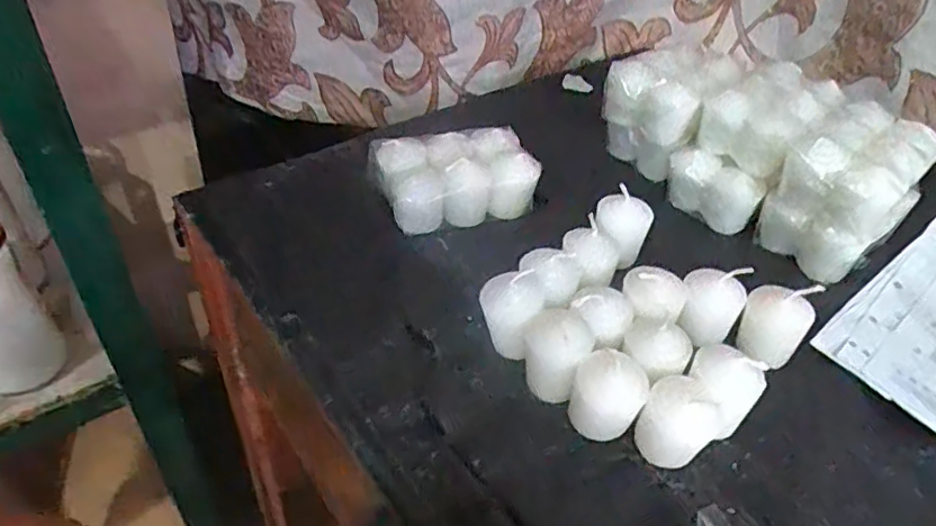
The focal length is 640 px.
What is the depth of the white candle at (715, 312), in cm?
40.2
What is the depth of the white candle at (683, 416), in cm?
34.1
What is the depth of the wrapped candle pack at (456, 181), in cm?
49.6
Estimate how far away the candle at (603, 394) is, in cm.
35.2
